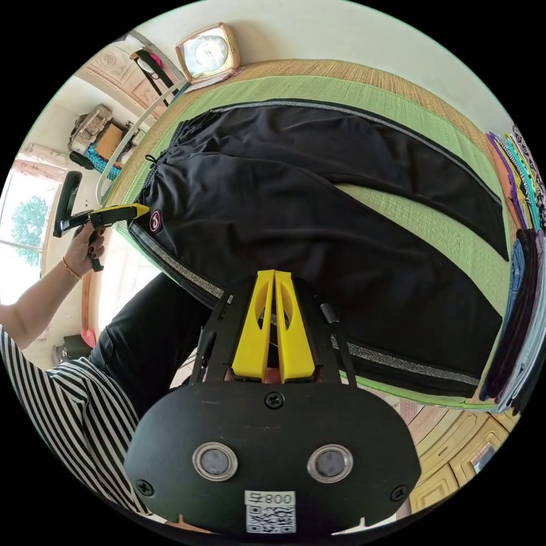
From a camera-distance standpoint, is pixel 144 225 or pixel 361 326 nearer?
pixel 361 326

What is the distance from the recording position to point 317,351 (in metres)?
0.07

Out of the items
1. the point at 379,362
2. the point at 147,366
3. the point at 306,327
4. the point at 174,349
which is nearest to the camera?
the point at 306,327

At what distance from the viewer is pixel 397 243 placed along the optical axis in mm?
146

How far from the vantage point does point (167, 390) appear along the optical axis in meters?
0.22

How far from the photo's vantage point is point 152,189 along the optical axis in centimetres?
25.0

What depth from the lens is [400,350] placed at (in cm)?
13.7

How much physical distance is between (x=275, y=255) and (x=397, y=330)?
0.17m

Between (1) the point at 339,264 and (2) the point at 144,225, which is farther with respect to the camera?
(2) the point at 144,225

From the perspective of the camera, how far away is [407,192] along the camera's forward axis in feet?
0.51

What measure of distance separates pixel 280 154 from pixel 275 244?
15.0 cm

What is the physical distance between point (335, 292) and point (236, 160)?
0.22 meters

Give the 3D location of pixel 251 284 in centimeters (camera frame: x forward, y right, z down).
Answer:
(10.1, -1.5, 0.5)

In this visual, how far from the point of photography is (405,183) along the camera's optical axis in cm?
15.4

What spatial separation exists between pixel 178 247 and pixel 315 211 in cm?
19.9

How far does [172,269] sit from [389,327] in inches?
11.58

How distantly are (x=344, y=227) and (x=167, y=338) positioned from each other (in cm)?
32.9

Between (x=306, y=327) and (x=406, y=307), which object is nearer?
(x=306, y=327)

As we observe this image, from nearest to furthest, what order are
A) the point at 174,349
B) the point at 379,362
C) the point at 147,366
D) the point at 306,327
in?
the point at 306,327, the point at 379,362, the point at 147,366, the point at 174,349

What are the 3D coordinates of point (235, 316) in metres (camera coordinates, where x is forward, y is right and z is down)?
(0.080, -0.021, 0.020)

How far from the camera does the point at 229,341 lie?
6.8 centimetres

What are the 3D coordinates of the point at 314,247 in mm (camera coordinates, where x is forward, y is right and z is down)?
(168, 42, -33)

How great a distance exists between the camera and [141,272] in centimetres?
94.5
